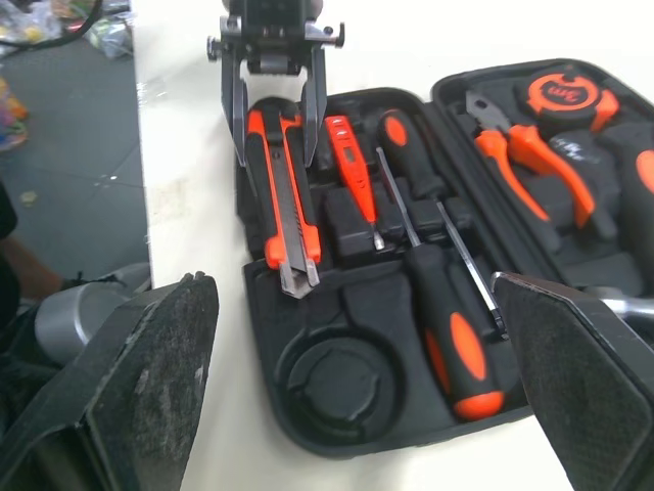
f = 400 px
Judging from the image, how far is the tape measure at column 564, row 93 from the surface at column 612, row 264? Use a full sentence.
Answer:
The estimated distance from the surface at column 612, row 264 to the tape measure at column 564, row 93 is 14.4 centimetres.
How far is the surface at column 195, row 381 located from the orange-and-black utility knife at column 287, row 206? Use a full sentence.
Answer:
The actual distance between the surface at column 195, row 381 and the orange-and-black utility knife at column 287, row 206 is close to 15.4 centimetres.
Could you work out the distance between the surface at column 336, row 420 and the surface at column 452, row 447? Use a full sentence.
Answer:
The distance of the surface at column 336, row 420 from the surface at column 452, row 447 is about 5.5 centimetres.
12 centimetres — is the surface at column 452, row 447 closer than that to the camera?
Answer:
no
